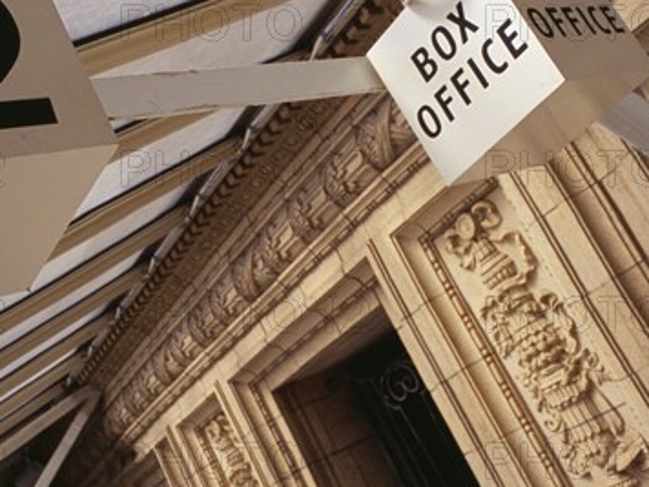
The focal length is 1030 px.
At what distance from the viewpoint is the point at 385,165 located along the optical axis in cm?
462

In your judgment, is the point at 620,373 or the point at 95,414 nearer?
the point at 620,373

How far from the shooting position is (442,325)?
4.68 m

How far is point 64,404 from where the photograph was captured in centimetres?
917

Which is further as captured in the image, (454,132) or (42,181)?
(454,132)

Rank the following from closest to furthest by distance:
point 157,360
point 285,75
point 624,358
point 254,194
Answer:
1. point 285,75
2. point 624,358
3. point 254,194
4. point 157,360

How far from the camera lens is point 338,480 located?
6253mm

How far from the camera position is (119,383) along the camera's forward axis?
8575 mm

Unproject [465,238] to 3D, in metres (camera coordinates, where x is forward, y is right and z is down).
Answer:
(4.53, 0.62, -0.02)

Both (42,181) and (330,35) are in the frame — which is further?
(330,35)

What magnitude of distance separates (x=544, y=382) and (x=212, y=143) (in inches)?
81.1

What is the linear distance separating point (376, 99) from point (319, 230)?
3.14 ft

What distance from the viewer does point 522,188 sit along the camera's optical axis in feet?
13.4

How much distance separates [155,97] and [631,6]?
2021 mm

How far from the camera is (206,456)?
7374 millimetres

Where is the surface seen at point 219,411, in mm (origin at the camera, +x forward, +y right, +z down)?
(7106, -719, 1150)

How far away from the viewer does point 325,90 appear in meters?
2.38

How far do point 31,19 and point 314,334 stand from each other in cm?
450

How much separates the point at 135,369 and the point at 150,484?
56.2 inches

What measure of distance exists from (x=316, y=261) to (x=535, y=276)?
4.82ft

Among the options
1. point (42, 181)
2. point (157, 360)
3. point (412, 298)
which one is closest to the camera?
point (42, 181)

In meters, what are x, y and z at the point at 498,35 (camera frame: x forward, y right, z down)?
(2.18, 0.37, -0.44)

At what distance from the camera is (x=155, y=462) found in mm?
8582
